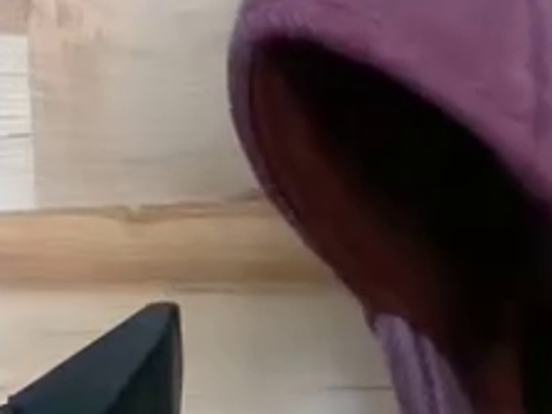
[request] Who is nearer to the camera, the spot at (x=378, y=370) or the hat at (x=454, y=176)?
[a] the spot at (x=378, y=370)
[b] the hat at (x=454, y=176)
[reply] [b]
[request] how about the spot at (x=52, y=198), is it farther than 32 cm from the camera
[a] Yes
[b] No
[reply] [b]
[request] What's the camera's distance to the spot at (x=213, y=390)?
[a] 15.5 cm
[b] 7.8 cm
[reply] [a]
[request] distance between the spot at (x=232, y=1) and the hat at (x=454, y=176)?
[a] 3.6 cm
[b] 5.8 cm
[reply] [b]
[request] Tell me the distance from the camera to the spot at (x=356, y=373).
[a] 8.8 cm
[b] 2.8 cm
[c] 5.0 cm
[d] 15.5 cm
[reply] [d]
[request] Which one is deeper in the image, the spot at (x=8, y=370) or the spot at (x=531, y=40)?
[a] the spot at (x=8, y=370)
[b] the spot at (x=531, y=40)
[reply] [a]
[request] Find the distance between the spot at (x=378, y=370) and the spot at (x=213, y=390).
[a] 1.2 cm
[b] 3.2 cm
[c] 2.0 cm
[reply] [b]
